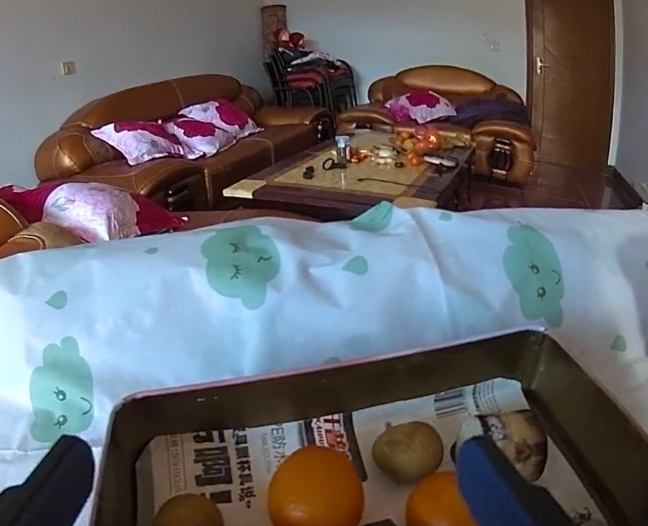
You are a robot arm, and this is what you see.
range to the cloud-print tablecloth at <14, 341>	0.2 metres
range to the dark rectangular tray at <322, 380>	0.2 metres
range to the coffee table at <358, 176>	1.7 metres
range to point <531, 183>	3.3 metres
